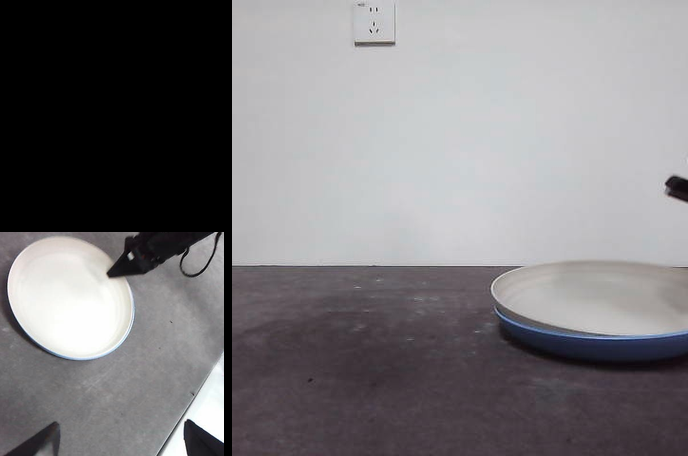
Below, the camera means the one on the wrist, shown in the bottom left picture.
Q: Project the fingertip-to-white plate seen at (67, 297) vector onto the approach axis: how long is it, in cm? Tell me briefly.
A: 38.0 centimetres from the fingertips.
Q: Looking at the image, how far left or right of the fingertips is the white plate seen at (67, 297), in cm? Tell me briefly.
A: For the white plate seen at (67, 297): 10.1 centimetres left.
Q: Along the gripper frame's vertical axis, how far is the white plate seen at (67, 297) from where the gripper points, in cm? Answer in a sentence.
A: I'd say 2.3 centimetres up.
